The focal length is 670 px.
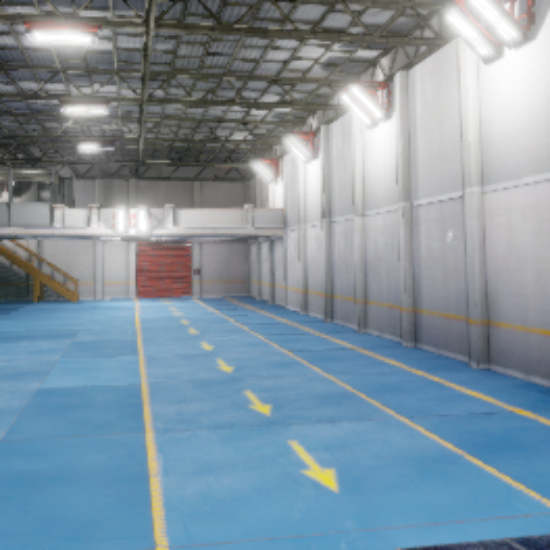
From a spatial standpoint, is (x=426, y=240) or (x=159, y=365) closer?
(x=159, y=365)

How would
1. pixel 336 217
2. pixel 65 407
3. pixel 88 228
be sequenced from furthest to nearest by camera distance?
1. pixel 88 228
2. pixel 336 217
3. pixel 65 407

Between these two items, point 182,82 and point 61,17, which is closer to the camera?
point 61,17

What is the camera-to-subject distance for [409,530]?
6.49 metres

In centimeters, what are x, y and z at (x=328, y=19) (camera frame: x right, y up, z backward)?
(148, 721, -1798)

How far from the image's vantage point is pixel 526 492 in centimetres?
747

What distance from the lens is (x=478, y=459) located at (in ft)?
28.4

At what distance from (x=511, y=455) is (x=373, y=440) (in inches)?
70.1

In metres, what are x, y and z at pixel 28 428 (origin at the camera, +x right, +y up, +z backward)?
(-3.73, -2.23, -10.30)

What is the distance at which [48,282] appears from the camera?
41624mm

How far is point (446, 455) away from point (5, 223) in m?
28.4

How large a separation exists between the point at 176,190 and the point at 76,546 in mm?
40648

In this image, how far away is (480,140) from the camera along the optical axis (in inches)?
602

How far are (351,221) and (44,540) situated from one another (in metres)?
19.4

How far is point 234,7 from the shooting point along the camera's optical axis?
17.0 metres

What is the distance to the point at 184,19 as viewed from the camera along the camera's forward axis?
1762 cm

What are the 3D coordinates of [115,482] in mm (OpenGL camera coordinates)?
(-1812, -2285, -7833)

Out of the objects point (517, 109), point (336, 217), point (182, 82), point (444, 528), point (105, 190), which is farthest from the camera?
point (105, 190)

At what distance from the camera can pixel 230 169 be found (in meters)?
46.3

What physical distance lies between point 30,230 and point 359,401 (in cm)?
2480

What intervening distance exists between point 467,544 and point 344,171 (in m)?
20.0

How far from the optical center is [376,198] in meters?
22.0

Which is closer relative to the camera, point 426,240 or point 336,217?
point 426,240
